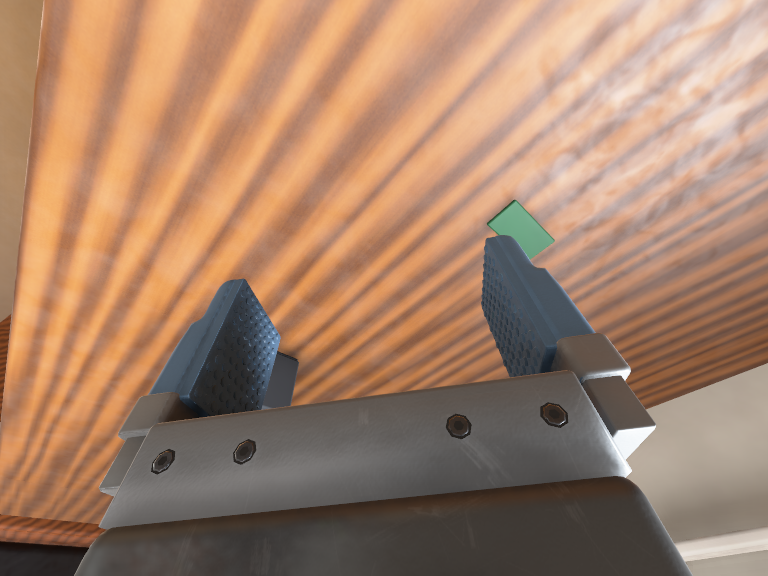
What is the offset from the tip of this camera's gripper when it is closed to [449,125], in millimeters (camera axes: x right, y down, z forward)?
(64, -148, 142)

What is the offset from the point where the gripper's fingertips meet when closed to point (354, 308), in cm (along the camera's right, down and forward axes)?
(-3.5, 2.6, 28.8)

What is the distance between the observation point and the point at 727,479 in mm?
868

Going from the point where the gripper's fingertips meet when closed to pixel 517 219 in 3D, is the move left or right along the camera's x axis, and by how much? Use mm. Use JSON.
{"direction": "right", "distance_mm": 152}

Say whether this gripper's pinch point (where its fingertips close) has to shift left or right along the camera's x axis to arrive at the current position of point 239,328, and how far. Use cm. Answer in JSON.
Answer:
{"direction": "left", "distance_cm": 4.7}

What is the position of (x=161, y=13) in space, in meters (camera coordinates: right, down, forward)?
(-0.159, -0.196, 0.218)

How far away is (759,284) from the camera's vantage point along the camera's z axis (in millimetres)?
423

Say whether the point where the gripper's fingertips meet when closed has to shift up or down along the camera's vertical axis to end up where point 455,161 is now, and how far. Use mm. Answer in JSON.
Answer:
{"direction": "up", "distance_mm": 124}

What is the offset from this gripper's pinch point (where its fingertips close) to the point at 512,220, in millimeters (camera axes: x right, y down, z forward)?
(147, -76, 204)

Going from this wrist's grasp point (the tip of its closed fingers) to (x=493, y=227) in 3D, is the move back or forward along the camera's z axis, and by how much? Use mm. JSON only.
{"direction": "forward", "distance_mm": 209}

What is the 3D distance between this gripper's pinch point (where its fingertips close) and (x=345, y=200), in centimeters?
21.0

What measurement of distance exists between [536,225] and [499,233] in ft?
0.133

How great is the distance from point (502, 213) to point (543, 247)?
0.249ft

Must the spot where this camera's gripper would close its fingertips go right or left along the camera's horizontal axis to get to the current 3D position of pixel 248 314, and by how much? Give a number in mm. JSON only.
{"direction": "left", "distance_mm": 47}

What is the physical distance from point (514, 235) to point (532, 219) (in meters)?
0.025

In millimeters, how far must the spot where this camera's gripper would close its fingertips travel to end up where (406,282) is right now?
264

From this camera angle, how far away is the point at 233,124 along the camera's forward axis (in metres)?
0.266

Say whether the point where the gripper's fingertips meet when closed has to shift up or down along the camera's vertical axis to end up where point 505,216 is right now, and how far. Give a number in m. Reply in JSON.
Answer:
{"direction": "up", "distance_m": 0.080}

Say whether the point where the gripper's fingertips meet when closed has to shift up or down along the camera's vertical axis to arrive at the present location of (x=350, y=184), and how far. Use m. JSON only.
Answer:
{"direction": "up", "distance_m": 0.106}

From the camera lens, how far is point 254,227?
332 mm
